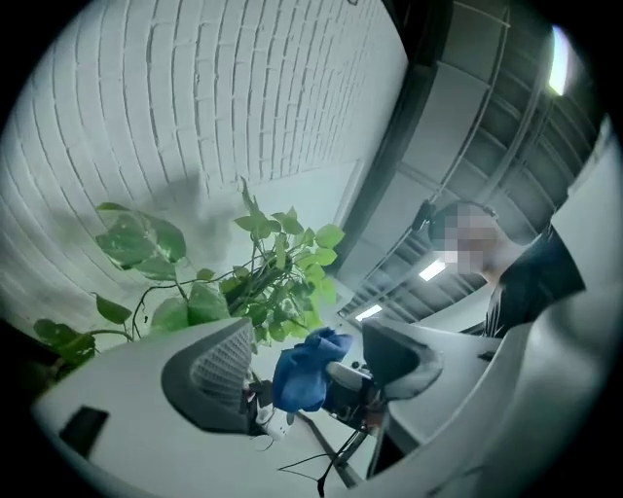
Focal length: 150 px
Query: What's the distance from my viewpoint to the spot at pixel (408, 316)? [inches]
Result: 135.2 in
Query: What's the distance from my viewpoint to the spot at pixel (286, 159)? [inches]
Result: 29.2 in
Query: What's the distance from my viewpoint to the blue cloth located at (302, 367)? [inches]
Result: 7.9 in
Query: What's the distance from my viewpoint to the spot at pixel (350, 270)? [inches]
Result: 133.3 in
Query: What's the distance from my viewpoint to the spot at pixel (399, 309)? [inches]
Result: 138.1 in
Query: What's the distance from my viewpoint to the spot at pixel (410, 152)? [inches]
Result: 56.3 in
